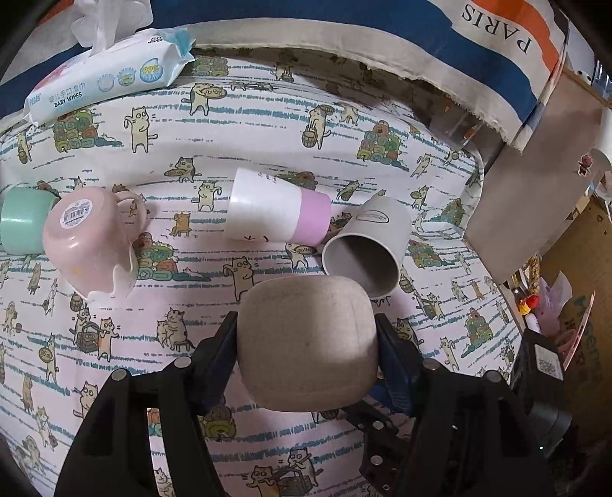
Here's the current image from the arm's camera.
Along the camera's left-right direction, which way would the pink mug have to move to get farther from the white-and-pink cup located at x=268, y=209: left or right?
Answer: left
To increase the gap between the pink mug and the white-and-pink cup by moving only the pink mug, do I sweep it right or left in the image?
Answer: left
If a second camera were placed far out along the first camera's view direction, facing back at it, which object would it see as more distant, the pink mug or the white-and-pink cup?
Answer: the pink mug
